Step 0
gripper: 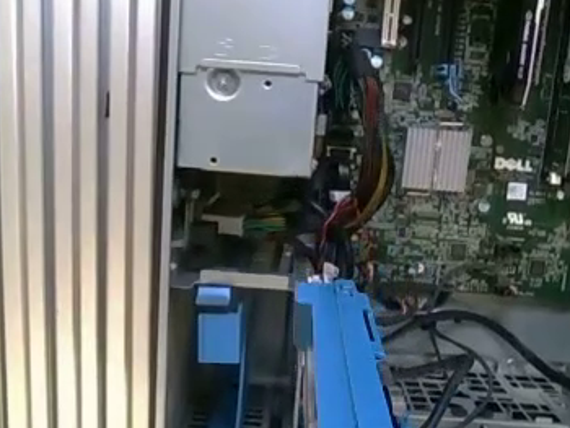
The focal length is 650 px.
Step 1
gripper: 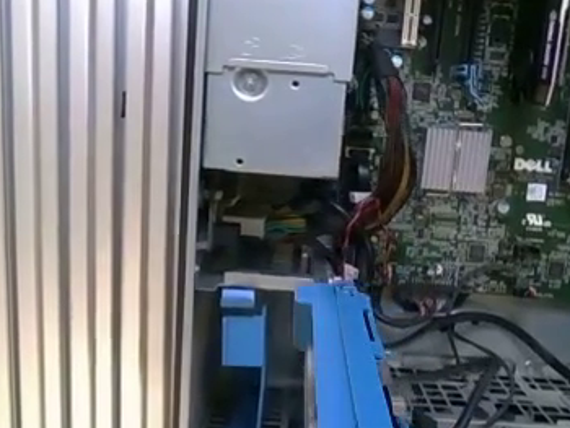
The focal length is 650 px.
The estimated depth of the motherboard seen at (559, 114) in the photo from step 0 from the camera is 44.9 centimeters.
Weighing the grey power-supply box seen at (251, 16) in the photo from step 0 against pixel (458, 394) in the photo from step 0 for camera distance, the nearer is the grey power-supply box seen at (251, 16) in the photo from step 0.
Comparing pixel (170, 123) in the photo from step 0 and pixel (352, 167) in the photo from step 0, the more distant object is pixel (352, 167) in the photo from step 0.
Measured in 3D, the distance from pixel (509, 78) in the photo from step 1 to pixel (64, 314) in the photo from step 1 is 37.8 centimeters.
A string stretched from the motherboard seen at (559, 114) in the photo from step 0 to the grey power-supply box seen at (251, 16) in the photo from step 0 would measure 25.2 centimeters.
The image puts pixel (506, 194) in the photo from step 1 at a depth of 45.7 centimeters.
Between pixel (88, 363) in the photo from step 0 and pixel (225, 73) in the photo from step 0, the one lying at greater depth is pixel (88, 363) in the photo from step 0.
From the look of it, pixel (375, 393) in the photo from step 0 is 15.4 centimeters from the camera.
